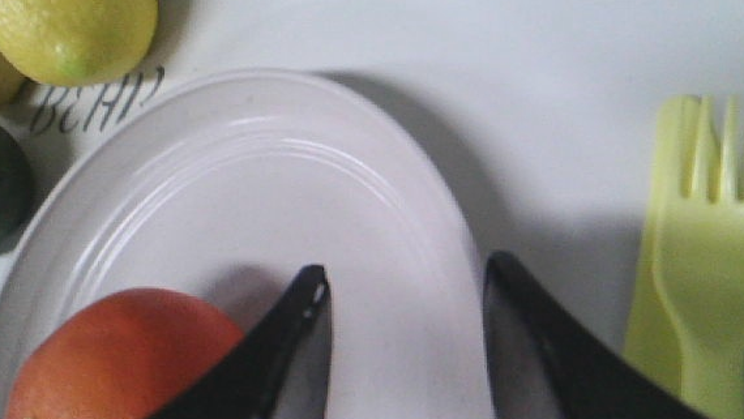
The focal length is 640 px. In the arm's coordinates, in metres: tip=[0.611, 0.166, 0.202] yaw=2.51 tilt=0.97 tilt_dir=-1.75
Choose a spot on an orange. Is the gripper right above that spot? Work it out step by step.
Orange: pixel (142, 342)
Going straight down, the gripper lands at: (536, 344)
Offset right in the picture ~ -0.082 m
Offset up in the picture ~ 0.003 m
Picture right, in the arm's axes = (cos(yaw), sin(yaw)) = (cos(2.51), sin(2.51)) = (-0.807, 0.590)
Picture up, in the arm's axes = (-sin(yaw), cos(yaw)) = (-0.590, -0.807)
Move = offset right * picture right + offset up * picture up = -0.082 * (-0.807, 0.590) + 0.003 * (-0.590, -0.807) = (0.064, -0.051) m
New position = tip + move = (0.611, 0.166) + (0.064, -0.051) = (0.675, 0.115) m
Distance to move = sqrt(0.064**2 + (-0.051)**2) = 0.082 m
Lined up (within 0.02 m)? 0.082 >= 0.02, so no
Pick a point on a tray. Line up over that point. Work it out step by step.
Tray: pixel (520, 12)
Going straight down, the gripper lands at: (536, 344)
Offset right in the picture ~ 0.008 m (as if seen from straight overhead; perspective puts the point's pixel left of the landing spot)
Offset up in the picture ~ 0.098 m
Picture right, in the arm's axes = (cos(yaw), sin(yaw)) = (cos(2.51), sin(2.51)) = (-0.807, 0.590)
Picture up, in the arm's axes = (-sin(yaw), cos(yaw)) = (-0.590, -0.807)
Move = offset right * picture right + offset up * picture up = 0.008 * (-0.807, 0.590) + 0.098 * (-0.590, -0.807) = (-0.064, -0.074) m
New position = tip + move = (0.611, 0.166) + (-0.064, -0.074) = (0.547, 0.092) m
Distance to move = sqrt((-0.064)**2 + (-0.074)**2) = 0.098 m
Lined up before moving (within 0.02 m)? 0.098 >= 0.02, so no
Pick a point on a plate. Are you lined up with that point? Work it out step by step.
Plate: pixel (256, 175)
Going straight down, the gripper lands at: (536, 344)
Offset right in the picture ~ -0.093 m
Offset up in the picture ~ 0.067 m
Picture right, in the arm's axes = (cos(yaw), sin(yaw)) = (cos(2.51), sin(2.51)) = (-0.807, 0.590)
Picture up, in the arm's axes = (-sin(yaw), cos(yaw)) = (-0.590, -0.807)
Move = offset right * picture right + offset up * picture up = -0.093 * (-0.807, 0.590) + 0.067 * (-0.590, -0.807) = (0.036, -0.109) m
New position = tip + move = (0.611, 0.166) + (0.036, -0.109) = (0.647, 0.057) m
Distance to move = sqrt(0.036**2 + (-0.109)**2) = 0.115 m
Lined up (within 0.02 m)? 0.115 >= 0.02, so no
